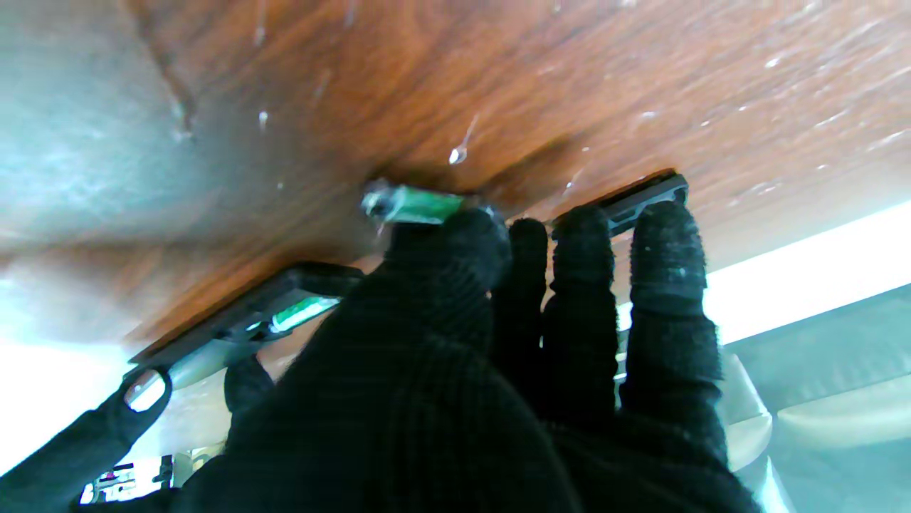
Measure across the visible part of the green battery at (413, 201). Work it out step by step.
Physical size ~ 1.0 cm
Opposite edges: (409, 222), (416, 188)
Size in pixels = sqrt((416 - 409)**2 + (222 - 188)**2) = 35 px
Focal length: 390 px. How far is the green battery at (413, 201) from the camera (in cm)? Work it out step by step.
Distance = focal length * physical size / size in pixels = 390 * 1.0 / 35 = 11.1 cm
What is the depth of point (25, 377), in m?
0.175
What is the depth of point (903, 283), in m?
0.377
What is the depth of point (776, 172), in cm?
18.5
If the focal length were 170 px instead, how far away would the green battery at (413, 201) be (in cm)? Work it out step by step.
Distance = focal length * physical size / size in pixels = 170 * 1.0 / 35 = 4.9 cm
